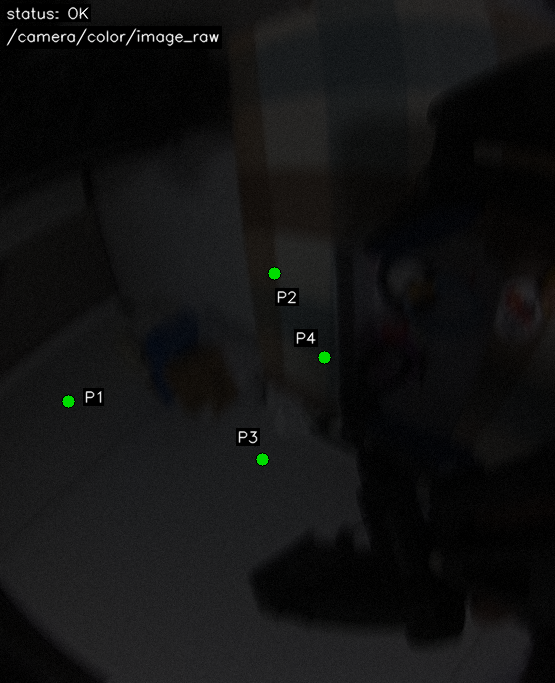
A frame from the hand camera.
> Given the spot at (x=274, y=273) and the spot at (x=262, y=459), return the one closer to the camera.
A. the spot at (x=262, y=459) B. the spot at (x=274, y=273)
B
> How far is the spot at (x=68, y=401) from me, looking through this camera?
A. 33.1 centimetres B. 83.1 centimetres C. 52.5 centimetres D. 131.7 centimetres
D
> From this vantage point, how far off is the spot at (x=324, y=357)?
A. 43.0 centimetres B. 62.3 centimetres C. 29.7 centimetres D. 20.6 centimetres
C
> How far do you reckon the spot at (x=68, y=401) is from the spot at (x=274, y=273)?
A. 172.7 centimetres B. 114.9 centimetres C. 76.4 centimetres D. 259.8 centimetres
A
